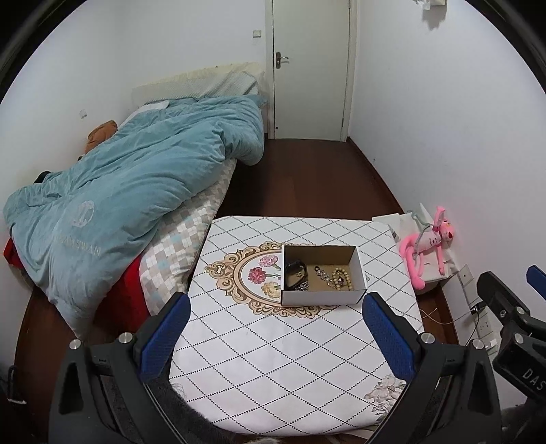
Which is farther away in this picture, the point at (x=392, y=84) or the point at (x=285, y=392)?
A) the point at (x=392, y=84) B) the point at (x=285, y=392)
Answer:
A
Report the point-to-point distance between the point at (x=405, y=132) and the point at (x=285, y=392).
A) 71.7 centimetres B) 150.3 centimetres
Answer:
B
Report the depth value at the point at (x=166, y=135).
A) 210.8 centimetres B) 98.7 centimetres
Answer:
B
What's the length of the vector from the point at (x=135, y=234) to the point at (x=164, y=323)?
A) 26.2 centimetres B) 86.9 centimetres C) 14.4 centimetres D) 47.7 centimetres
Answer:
D
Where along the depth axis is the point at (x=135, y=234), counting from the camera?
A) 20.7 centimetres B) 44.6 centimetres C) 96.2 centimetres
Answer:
B
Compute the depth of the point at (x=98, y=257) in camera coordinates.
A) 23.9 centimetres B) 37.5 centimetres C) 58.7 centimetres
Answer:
B
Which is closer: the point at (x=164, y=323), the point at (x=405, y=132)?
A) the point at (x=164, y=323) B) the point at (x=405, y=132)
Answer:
A
